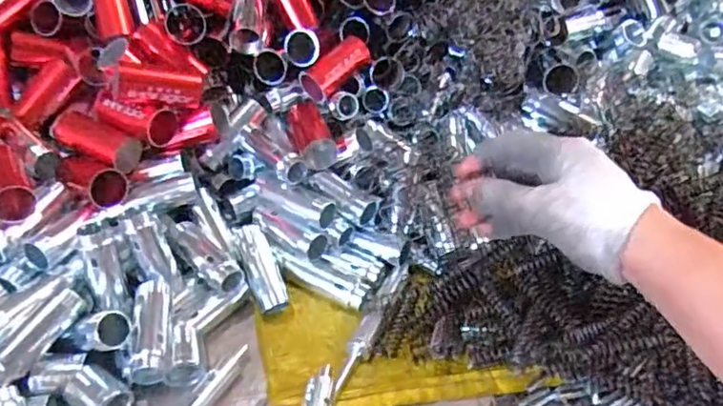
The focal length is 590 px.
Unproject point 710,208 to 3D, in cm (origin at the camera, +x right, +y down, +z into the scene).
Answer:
(26.0, 0.4, 43.9)

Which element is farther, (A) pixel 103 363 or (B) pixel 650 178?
(B) pixel 650 178

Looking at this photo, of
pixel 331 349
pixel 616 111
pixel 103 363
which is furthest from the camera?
pixel 616 111

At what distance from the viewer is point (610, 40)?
60.7 centimetres

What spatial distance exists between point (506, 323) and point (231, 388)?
20.2 cm

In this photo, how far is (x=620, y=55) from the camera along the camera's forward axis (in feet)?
1.974

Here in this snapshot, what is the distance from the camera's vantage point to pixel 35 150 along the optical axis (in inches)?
18.10

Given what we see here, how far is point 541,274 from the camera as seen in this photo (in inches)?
17.12

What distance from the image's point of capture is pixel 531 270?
43.6 cm

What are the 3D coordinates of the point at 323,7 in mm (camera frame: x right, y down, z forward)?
(-36, -187, 559)

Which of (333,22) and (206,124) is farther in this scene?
(333,22)

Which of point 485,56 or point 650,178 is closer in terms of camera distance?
point 650,178

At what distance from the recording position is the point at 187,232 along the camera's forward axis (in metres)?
0.464

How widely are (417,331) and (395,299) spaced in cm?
3.0

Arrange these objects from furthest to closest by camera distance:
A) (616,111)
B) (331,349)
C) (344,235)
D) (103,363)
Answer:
(616,111)
(344,235)
(331,349)
(103,363)

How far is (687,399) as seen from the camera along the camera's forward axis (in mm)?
409

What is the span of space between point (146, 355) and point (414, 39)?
0.360m

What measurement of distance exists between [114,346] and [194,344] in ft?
0.169

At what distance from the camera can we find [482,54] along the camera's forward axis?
553 millimetres

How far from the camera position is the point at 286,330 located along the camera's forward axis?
0.449m

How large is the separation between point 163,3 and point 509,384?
41.5 centimetres

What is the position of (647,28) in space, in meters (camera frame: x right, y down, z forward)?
(0.296, -0.182, 0.609)

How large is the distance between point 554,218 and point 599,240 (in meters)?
0.029
